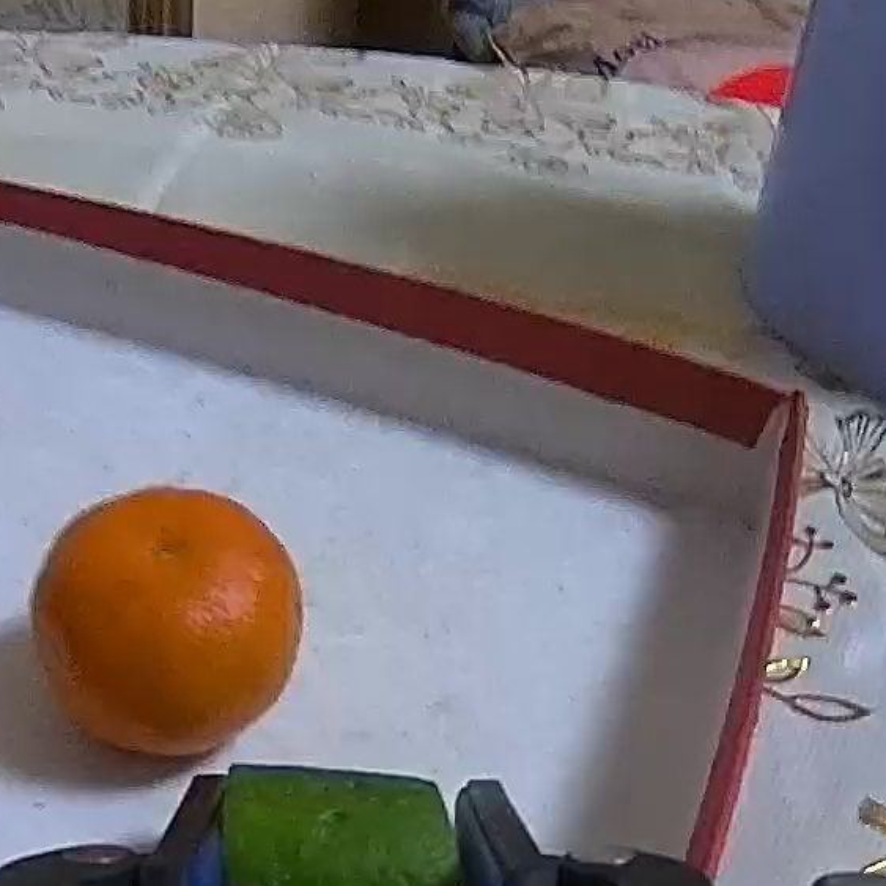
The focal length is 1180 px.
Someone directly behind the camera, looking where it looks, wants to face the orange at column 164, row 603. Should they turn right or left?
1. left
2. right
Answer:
1. left
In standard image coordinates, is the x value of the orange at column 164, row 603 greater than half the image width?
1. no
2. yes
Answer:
1. no
